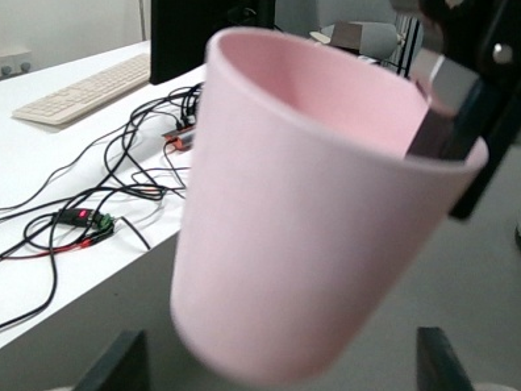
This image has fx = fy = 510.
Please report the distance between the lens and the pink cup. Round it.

6in

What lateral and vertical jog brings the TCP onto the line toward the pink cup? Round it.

Right 0in, then up 2in

